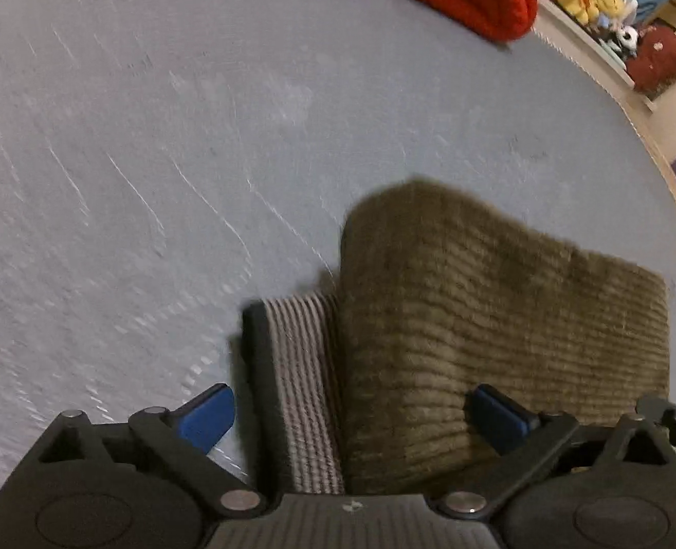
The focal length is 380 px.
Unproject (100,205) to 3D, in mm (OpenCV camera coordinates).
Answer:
(-162, -49, 222)

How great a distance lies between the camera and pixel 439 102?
45.1 centimetres

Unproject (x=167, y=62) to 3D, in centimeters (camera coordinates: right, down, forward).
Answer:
(-16.7, -20.7, 30.4)

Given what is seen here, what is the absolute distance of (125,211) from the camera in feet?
0.747

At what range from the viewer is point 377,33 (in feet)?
1.617

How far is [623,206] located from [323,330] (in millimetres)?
718

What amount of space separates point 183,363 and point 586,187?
652 millimetres

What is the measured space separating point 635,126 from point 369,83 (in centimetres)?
146.0

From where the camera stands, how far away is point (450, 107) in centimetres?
45.5

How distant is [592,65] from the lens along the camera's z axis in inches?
44.35

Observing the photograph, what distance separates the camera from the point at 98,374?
0.179m

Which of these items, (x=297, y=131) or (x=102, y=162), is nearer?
(x=102, y=162)

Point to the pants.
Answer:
[499,324]

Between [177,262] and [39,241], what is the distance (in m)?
0.102

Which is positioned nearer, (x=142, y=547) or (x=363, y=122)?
(x=142, y=547)

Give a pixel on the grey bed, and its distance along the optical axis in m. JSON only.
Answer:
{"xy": [160, 159], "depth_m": 0.256}

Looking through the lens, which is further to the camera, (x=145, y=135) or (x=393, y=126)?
(x=393, y=126)

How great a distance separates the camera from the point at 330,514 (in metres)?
0.058

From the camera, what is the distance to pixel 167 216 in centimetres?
23.8
